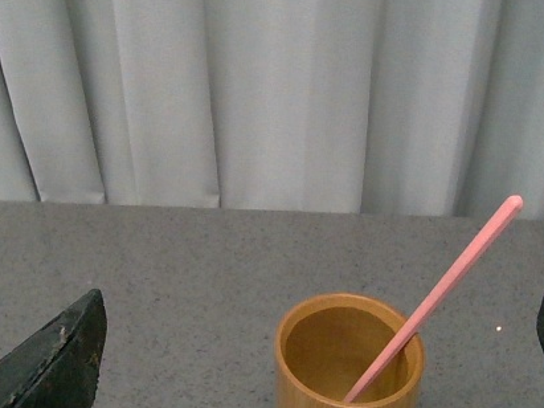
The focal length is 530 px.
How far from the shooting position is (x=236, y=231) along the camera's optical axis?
0.597 meters

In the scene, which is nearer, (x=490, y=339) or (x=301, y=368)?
(x=301, y=368)

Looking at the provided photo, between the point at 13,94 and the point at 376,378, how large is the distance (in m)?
0.468

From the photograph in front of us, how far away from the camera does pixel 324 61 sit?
53.0 centimetres

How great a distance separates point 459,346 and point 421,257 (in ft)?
0.394

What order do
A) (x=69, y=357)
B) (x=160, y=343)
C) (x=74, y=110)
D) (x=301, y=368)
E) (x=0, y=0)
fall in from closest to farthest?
(x=69, y=357) → (x=301, y=368) → (x=160, y=343) → (x=0, y=0) → (x=74, y=110)

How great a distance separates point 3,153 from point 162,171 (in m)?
0.188

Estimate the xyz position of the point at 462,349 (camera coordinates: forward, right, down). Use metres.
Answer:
(0.457, 0.164, 0.125)

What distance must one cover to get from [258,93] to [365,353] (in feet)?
1.078

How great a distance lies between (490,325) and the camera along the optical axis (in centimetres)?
47.9

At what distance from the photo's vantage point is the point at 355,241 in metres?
0.582

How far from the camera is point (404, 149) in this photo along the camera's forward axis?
62.2 cm

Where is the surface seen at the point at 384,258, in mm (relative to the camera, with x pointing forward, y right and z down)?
(557, 118, 58)

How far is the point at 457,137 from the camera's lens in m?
0.583

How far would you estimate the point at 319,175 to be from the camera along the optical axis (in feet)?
1.988

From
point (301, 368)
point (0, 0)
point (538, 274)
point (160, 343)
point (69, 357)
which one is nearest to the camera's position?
point (69, 357)

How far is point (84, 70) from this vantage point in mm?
578

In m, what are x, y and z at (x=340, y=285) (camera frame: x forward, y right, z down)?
(0.523, 0.068, 0.080)

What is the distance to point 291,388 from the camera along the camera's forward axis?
282 millimetres

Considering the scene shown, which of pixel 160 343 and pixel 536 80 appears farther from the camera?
pixel 536 80

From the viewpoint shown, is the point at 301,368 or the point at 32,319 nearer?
the point at 301,368

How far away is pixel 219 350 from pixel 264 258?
12.7 centimetres

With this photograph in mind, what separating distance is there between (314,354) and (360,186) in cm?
31.9
